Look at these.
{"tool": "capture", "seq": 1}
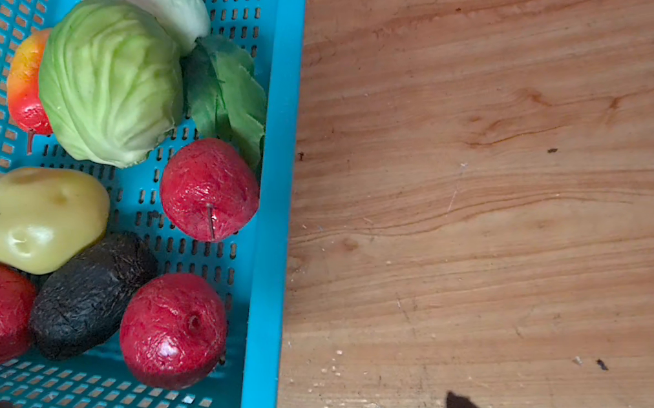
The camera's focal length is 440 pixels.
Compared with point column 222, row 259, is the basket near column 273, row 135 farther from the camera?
no
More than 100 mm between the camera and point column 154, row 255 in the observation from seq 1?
yes
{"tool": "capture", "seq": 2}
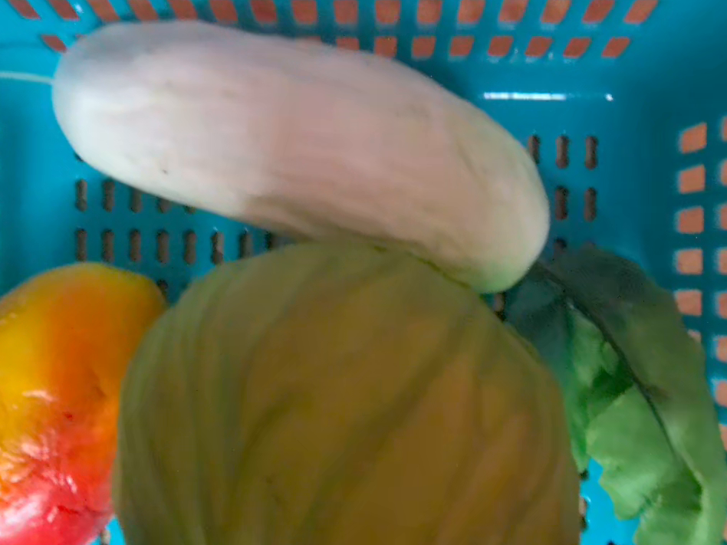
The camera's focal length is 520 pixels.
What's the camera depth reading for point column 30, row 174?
163 mm
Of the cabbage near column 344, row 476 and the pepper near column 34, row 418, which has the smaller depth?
the cabbage
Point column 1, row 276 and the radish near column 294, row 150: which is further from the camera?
point column 1, row 276
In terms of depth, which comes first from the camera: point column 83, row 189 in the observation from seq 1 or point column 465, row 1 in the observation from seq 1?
point column 83, row 189 in the observation from seq 1
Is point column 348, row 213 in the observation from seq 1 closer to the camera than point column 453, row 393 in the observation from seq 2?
no
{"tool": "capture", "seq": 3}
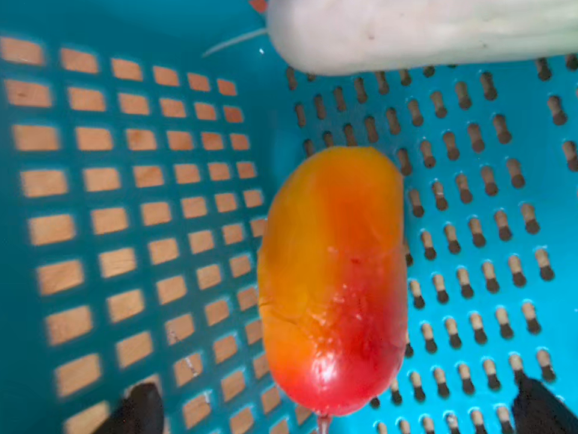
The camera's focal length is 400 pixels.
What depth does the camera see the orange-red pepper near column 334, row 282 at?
117 mm
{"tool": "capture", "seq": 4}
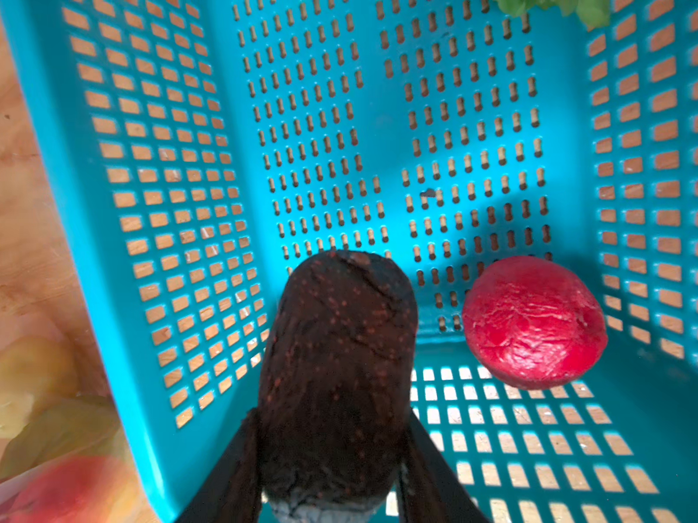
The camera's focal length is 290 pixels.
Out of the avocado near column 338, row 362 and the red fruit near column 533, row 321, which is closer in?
the avocado
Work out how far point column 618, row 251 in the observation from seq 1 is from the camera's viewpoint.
278 mm
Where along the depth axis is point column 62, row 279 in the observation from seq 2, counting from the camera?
136 mm
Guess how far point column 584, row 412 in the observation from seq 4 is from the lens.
152 mm
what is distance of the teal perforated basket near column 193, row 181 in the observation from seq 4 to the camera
168 mm
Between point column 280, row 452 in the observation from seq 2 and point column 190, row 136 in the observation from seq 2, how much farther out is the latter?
42 mm
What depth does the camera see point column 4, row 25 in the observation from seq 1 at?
283 mm
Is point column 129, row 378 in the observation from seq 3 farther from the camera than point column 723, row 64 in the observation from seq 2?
no
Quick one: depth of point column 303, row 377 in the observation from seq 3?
124 mm
